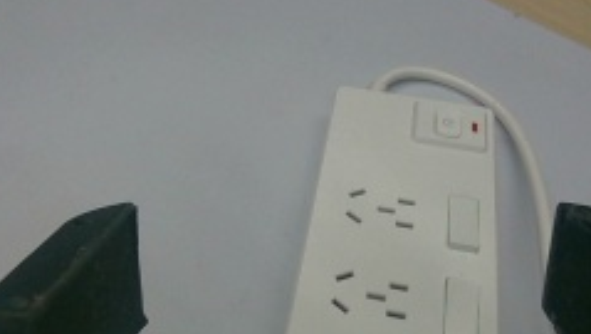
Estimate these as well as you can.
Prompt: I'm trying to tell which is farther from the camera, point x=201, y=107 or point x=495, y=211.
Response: point x=201, y=107

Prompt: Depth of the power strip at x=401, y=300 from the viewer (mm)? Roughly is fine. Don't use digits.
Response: two hundred twenty-two millimetres

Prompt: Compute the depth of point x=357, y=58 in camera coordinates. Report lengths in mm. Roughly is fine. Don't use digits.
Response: three hundred forty-nine millimetres

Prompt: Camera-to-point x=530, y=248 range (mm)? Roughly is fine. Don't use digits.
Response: two hundred sixty-five millimetres

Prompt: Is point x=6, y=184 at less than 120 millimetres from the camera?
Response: no

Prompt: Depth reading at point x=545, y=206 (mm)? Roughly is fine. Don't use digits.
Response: two hundred sixty millimetres

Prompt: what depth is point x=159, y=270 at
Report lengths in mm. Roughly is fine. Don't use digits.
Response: two hundred fifty-five millimetres

